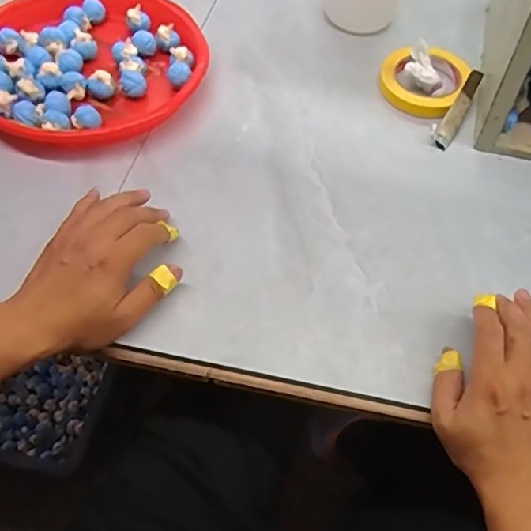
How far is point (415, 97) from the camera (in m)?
0.63
